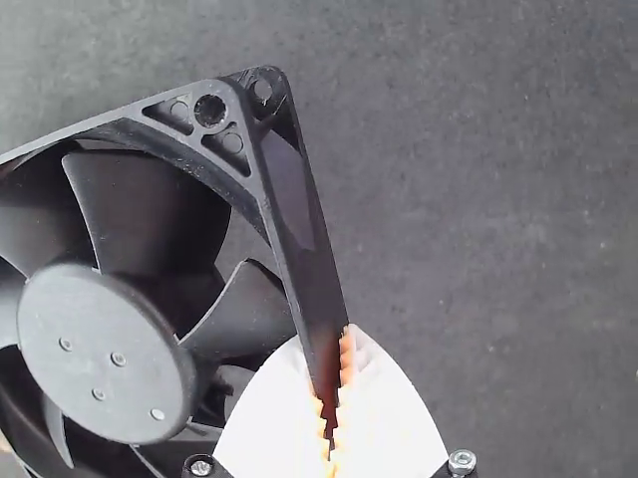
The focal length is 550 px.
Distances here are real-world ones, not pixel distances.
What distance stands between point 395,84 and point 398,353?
140 mm

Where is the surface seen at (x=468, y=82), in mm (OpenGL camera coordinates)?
(71, 84, -255)

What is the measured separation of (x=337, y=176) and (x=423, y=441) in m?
0.190

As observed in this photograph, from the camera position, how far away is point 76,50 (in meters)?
0.316

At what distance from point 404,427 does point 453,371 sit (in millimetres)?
176

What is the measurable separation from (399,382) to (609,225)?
17.9 cm

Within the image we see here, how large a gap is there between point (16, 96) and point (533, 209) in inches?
14.26

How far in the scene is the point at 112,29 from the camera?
30.6 cm

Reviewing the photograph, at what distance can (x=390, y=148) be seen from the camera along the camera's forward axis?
271 mm

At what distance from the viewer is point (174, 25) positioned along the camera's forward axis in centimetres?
29.4

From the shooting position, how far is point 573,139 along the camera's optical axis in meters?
0.244

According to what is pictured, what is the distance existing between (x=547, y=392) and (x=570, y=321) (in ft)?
0.138

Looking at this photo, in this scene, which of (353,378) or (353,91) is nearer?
(353,378)

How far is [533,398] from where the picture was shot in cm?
26.9

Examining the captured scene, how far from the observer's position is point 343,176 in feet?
0.919

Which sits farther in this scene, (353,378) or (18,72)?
(18,72)

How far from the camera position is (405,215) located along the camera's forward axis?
27.4cm

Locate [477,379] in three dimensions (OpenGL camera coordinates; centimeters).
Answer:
(8.0, -6.9, -27.6)

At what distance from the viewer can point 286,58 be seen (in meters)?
0.278

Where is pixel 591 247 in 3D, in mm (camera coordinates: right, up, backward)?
(134, 2, -249)

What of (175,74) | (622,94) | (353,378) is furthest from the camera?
(175,74)

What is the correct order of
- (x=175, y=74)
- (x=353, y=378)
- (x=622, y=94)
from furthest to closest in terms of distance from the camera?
1. (x=175, y=74)
2. (x=622, y=94)
3. (x=353, y=378)
